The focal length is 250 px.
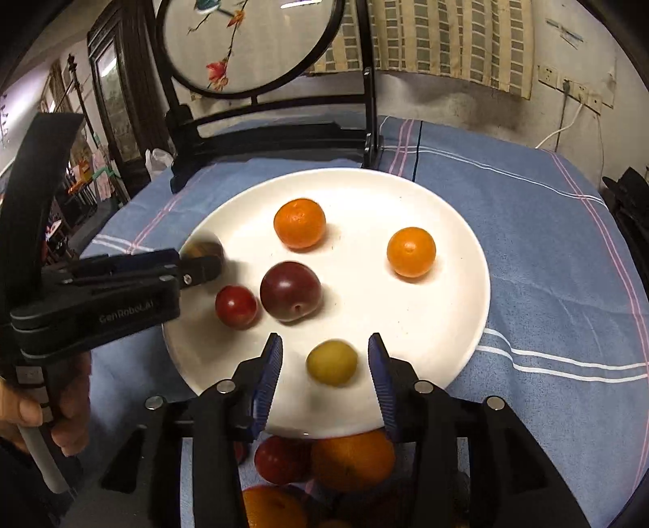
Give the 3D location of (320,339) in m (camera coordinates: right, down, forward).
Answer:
(-0.004, 0.043, 0.167)

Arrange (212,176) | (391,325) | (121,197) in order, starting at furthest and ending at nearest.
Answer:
1. (121,197)
2. (212,176)
3. (391,325)

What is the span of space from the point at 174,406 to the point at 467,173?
0.395 meters

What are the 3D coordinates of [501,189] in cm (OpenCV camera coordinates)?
(24.2, -12.0, 26.7)

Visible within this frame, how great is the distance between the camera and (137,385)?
15.6 cm

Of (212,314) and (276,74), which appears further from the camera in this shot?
(276,74)

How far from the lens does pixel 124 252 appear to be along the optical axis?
0.908 ft

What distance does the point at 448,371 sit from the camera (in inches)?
4.53

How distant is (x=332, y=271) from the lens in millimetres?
206

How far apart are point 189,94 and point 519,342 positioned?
1.592 m

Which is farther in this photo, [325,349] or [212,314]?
[212,314]

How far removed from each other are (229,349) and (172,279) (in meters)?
0.085

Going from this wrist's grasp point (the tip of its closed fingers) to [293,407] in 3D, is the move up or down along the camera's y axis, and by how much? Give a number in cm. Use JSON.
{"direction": "down", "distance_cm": 4.0}

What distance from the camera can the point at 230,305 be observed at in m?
0.160

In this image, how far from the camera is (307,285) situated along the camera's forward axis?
0.156 m

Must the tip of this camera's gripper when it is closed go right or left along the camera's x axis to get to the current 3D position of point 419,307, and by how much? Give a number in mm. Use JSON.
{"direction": "right", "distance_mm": 67}

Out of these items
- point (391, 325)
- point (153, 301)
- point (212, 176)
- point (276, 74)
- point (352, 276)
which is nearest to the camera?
point (153, 301)

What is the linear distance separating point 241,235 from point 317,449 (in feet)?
0.680

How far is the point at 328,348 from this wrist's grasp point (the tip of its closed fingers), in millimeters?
8

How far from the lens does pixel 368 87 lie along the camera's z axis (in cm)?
23.9

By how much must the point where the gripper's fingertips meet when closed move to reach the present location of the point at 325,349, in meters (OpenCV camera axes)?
(-0.002, 0.004, 0.007)

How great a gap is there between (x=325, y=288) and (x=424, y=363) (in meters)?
0.094

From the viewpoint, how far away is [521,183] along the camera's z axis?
274mm

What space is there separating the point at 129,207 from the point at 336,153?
1.324 ft

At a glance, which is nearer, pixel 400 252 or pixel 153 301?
pixel 153 301

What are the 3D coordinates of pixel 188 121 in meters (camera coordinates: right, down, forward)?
(-0.249, -0.282, 0.339)

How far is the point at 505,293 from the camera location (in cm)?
17.4
